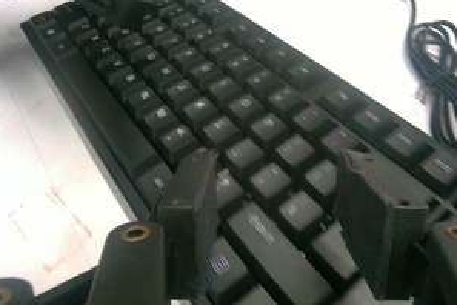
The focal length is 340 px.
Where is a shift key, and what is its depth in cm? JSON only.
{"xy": [299, 288], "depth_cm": 11.7}
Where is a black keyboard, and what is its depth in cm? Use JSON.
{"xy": [186, 85], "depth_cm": 18.4}
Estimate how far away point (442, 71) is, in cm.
19.4
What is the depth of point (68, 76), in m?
0.20
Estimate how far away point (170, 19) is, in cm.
22.8
